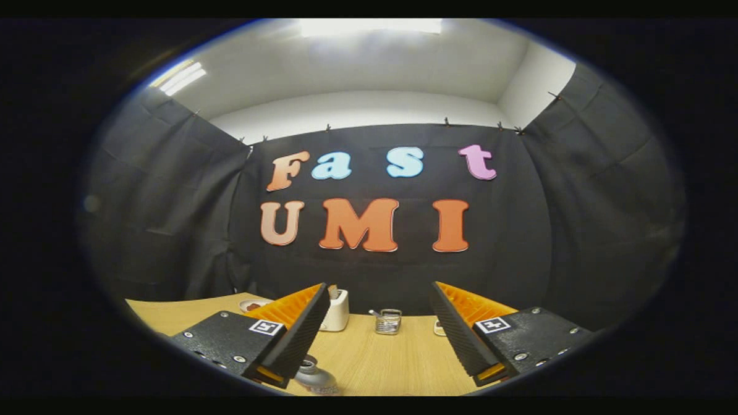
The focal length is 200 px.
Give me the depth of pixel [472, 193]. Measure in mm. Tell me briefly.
Along the camera's viewing axis, pixel [472, 193] is 863 millimetres out.
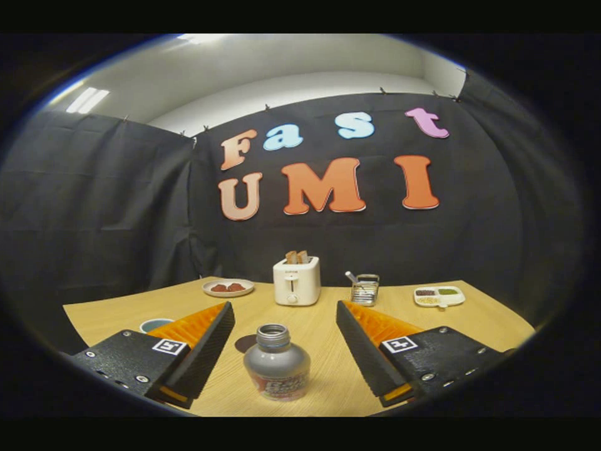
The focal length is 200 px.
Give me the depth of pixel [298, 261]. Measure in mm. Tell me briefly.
Along the camera's viewing axis, pixel [298, 261] is 661 millimetres out.
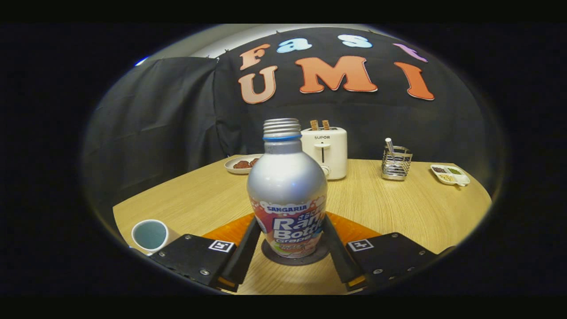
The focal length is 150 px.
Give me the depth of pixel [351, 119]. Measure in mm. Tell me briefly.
Along the camera's viewing axis, pixel [351, 119] is 596 millimetres out.
